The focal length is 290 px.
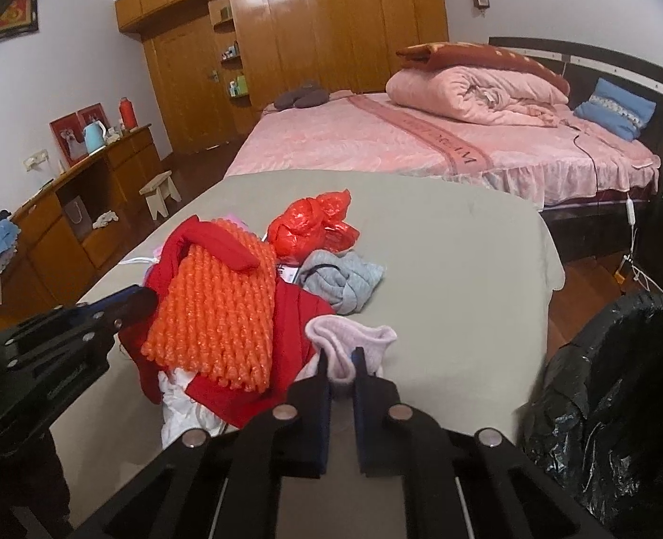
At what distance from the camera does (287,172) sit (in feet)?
1.674

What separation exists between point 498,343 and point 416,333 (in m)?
0.064

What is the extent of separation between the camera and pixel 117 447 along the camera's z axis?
0.154 m

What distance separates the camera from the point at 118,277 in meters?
0.350

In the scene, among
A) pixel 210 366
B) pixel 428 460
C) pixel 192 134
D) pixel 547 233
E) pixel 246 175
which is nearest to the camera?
pixel 428 460

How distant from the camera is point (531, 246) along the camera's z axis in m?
0.265

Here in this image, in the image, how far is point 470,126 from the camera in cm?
84.3

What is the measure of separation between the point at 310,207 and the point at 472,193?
247 mm

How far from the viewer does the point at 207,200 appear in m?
0.484

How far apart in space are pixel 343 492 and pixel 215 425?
8.6 centimetres

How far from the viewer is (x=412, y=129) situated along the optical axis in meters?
0.844

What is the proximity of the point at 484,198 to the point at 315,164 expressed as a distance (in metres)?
0.458

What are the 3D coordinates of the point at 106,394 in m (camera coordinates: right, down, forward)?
(-0.216, 0.114, 0.194)

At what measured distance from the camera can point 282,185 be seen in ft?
1.515

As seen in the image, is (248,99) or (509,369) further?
(248,99)

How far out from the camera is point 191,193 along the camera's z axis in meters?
2.125

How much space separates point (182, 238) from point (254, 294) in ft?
0.250

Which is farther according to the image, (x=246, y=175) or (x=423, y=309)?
(x=246, y=175)

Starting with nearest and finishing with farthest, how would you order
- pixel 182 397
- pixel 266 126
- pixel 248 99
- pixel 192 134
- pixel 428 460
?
1. pixel 428 460
2. pixel 182 397
3. pixel 266 126
4. pixel 248 99
5. pixel 192 134

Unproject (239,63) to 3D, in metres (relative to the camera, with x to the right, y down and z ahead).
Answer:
(-1.031, -2.305, 2.521)

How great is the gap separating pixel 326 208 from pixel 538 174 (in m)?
0.780

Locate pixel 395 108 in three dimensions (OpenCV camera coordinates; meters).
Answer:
(0.295, -0.768, 1.201)

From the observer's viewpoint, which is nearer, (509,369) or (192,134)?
(509,369)
